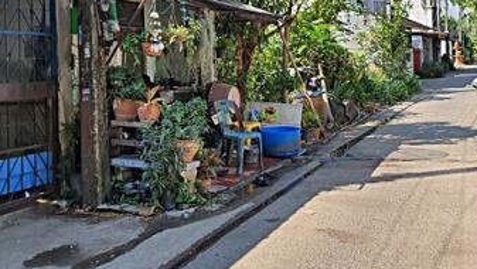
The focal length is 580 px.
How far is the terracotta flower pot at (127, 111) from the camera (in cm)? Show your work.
Edges: (112, 104), (139, 104)
True size ~ 31.3 cm
Apparent size = 139 - 112 = 27 px
Distance from the camera = focal length * true size / apparent size = 580 * 31.3 / 27 = 672.4 cm
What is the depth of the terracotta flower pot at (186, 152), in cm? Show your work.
Edges: (175, 147), (200, 147)
True size ~ 27.3 cm
Apparent size = 200 - 175 = 25 px
Distance from the camera = focal length * true size / apparent size = 580 * 27.3 / 25 = 633.4 cm
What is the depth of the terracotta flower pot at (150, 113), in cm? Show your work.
Edges: (137, 112), (160, 112)
True size ~ 26.6 cm
Apparent size = 160 - 137 = 23 px
Distance from the camera = focal length * true size / apparent size = 580 * 26.6 / 23 = 670.8 cm
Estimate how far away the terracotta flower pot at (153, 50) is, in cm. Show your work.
Edges: (141, 46), (164, 48)
True size ~ 27.6 cm
Apparent size = sqrt((164 - 141)**2 + (48 - 46)**2) = 23 px
Distance from the camera = focal length * true size / apparent size = 580 * 27.6 / 23 = 696.0 cm
